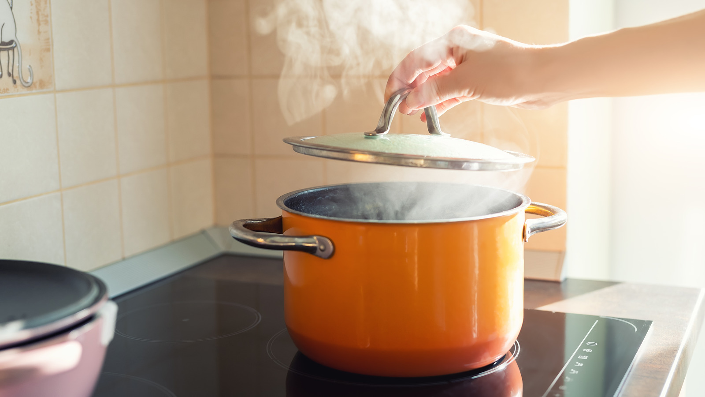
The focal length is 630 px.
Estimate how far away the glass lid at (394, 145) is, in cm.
65.0
